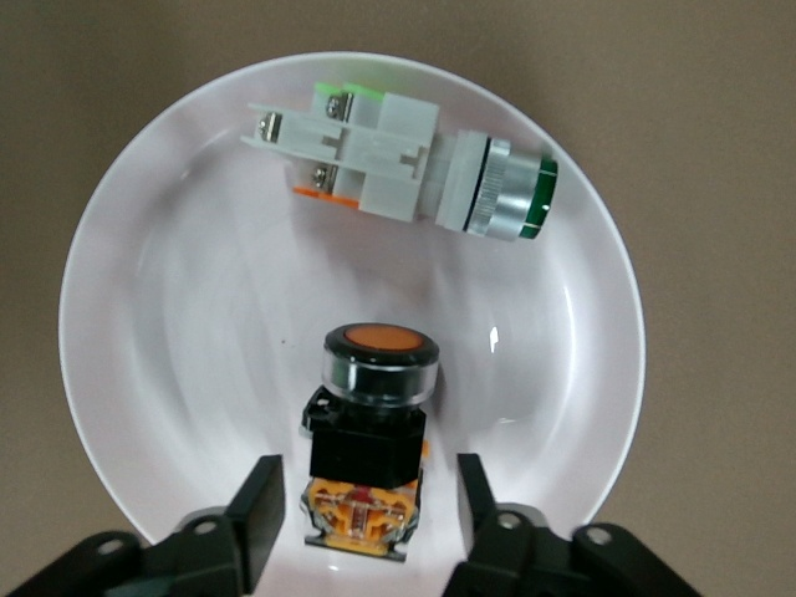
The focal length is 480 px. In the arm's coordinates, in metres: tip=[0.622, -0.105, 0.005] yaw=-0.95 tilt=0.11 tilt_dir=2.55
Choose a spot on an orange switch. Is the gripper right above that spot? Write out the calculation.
Orange switch: at (373, 417)
Going straight down, the gripper lands at: (369, 475)
Error right in the image ≈ 0.005 m
Error up in the image ≈ 0.029 m
Image right, in the arm's axes = (cos(yaw), sin(yaw)) = (cos(-0.95), sin(-0.95)) = (0.582, -0.813)
Image up, in the arm's axes = (-sin(yaw), cos(yaw)) = (0.813, 0.582)
Move = error right × image right + error up × image up = 0.005 × (0.582, -0.813) + 0.029 × (0.813, 0.582) = (0.026, 0.013) m
Goal = tip + move = (0.622, -0.105) + (0.026, 0.013) = (0.648, -0.092) m
Distance to move = √(0.026² + 0.013²) = 0.029 m
Lined up (within 0.02 m)? 0.029 ≥ 0.02, so no
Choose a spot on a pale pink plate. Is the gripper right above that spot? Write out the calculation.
Pale pink plate: at (137, 311)
Going straight down, the gripper lands at: (369, 475)
Error right in the image ≈ -0.082 m
Error up in the image ≈ 0.055 m
Image right, in the arm's axes = (cos(yaw), sin(yaw)) = (cos(-0.95), sin(-0.95)) = (0.582, -0.813)
Image up, in the arm's axes = (-sin(yaw), cos(yaw)) = (0.813, 0.582)
Move = error right × image right + error up × image up = -0.082 × (0.582, -0.813) + 0.055 × (0.813, 0.582) = (-0.003, 0.099) m
Goal = tip + move = (0.622, -0.105) + (-0.003, 0.099) = (0.619, -0.006) m
Distance to move = √((-0.003)² + 0.099²) = 0.099 m
Lined up (within 0.02 m)? 0.099 ≥ 0.02, so no
